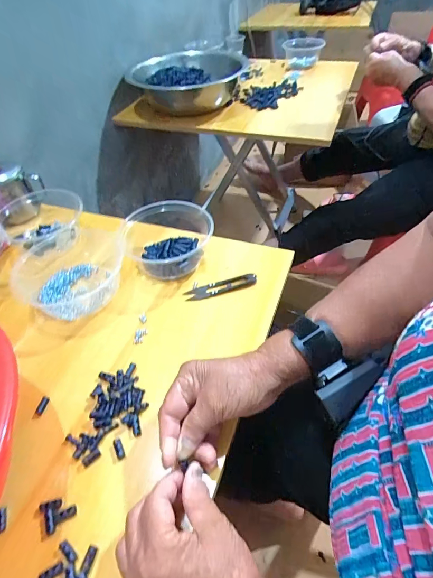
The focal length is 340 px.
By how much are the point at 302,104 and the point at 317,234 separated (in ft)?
1.17

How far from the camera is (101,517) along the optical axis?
0.983ft

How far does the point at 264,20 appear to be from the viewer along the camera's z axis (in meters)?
1.42

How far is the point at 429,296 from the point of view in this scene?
0.954 ft

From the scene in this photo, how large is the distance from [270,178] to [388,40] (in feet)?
2.04

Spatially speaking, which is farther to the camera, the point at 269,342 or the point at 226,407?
the point at 269,342

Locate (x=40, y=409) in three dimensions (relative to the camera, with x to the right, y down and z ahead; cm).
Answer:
(-19.4, 13.4, 37.1)

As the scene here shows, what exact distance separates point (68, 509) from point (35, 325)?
237 mm

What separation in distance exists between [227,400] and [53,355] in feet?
0.81

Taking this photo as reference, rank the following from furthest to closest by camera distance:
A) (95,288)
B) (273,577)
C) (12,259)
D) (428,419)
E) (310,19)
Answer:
(310,19) > (273,577) > (12,259) > (95,288) > (428,419)

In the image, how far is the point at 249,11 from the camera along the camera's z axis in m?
1.64

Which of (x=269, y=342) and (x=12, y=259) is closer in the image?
(x=269, y=342)

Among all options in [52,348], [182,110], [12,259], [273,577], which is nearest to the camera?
[52,348]

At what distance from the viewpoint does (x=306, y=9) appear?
1565mm

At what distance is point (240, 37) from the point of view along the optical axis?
1043 millimetres

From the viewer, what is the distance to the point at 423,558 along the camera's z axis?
0.599 feet

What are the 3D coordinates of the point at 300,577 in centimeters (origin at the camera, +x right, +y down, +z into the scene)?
(15.8, 54.1, 63.0)

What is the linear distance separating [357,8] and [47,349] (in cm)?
185.1

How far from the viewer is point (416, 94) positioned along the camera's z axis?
746 millimetres

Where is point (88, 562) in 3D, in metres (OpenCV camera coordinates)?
(-0.106, 0.227, 0.278)

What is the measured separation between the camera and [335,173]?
4.396 feet

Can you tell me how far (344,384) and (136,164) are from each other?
1343 millimetres

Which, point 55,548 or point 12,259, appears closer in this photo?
point 55,548
